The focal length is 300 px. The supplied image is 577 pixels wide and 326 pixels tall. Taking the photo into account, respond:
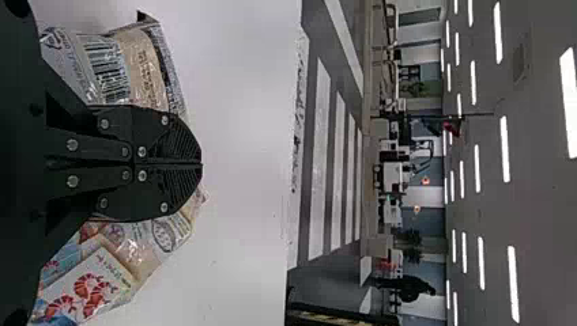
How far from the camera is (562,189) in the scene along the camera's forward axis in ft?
11.667

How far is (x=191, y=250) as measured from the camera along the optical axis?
11.98 inches

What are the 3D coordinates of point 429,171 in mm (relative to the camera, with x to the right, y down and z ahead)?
(5827, 432, 12615)

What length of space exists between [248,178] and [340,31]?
4.589 meters

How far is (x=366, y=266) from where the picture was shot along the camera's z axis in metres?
7.170

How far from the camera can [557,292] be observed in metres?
3.678

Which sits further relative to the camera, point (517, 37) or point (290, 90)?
point (517, 37)

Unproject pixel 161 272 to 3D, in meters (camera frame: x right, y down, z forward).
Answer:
(-0.120, 0.101, 0.266)

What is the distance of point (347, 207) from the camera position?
4.902 metres

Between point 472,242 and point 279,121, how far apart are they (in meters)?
9.493

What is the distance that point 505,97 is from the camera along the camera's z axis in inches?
218.64

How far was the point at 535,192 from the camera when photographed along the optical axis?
169.23 inches

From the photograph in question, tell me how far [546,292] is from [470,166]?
5154 millimetres

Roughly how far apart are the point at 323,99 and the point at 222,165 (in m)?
3.315

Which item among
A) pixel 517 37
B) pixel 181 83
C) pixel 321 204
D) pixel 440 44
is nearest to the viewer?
pixel 181 83

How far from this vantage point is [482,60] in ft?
23.143

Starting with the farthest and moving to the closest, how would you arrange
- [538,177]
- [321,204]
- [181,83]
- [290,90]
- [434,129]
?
[434,129], [538,177], [321,204], [290,90], [181,83]

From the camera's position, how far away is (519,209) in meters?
4.883

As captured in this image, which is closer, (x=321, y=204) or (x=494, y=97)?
(x=321, y=204)

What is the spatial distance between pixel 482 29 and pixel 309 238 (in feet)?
23.524

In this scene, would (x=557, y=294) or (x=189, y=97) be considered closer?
(x=189, y=97)

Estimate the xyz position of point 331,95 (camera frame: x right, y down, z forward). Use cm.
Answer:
(50.8, -88.1, 393.6)

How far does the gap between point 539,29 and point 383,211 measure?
5.680 m
